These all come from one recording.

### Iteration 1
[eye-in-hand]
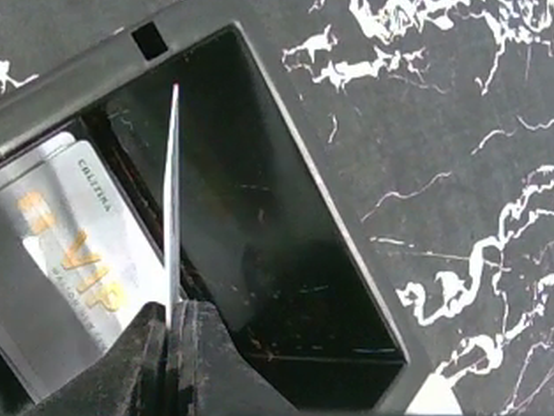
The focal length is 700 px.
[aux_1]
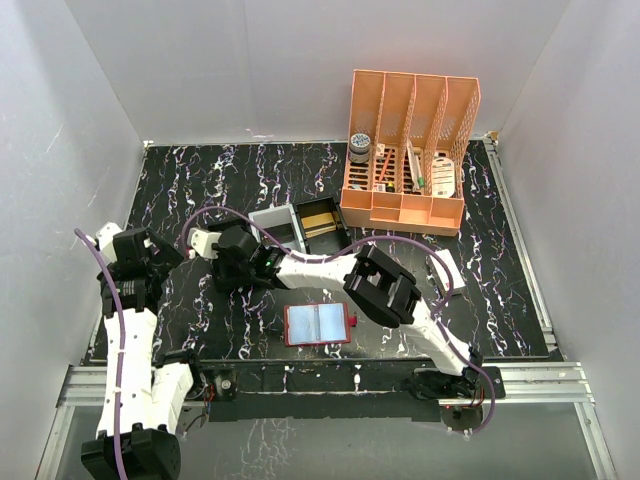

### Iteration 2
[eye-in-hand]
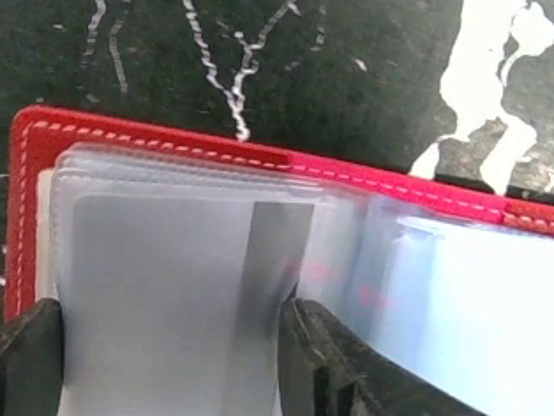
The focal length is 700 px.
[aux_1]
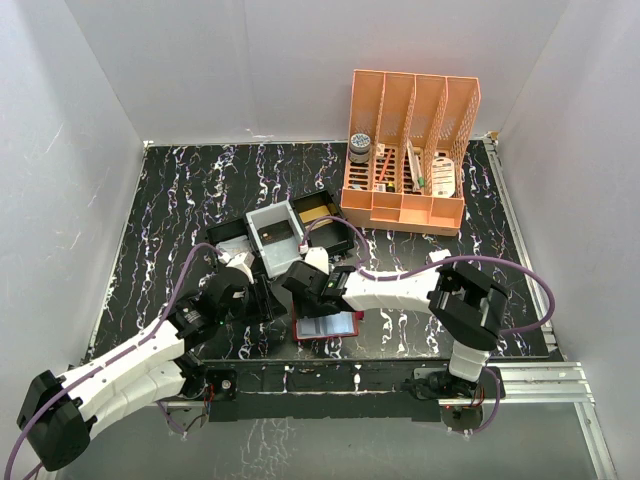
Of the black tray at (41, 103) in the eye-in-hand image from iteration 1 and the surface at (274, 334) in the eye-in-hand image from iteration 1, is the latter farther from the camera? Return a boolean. true
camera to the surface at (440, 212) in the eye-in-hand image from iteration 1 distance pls It's 35.3 centimetres away.
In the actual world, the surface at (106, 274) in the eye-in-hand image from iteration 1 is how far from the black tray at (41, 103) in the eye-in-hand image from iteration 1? Estimated: 9.4 centimetres.
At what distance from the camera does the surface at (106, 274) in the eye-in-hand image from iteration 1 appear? Roughly 20.9 centimetres.
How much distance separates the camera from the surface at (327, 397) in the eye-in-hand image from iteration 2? Roughly 9.3 centimetres.
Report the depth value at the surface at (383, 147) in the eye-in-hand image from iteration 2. Approximately 14.2 centimetres.
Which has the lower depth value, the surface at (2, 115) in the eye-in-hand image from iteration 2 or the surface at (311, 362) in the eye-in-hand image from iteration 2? The surface at (311, 362) in the eye-in-hand image from iteration 2 sits closer.
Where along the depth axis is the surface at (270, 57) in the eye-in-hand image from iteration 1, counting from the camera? The depth is 16.8 centimetres.
